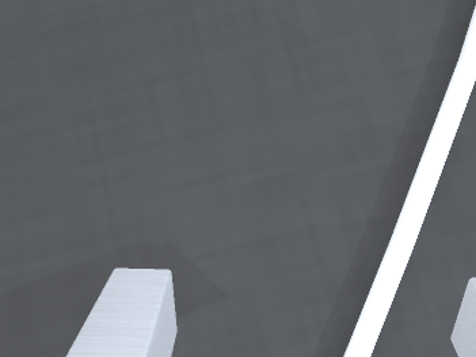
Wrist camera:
Along where the gripper points, the separation between its tips and the spot at (x=210, y=245) is 1.6 inches.
To line up with the spot at (x=210, y=245), the gripper must shift left.
Relative to the gripper, the spot at (x=349, y=270) is on the right.
The depth of the spot at (x=349, y=270) is 4.9 inches.
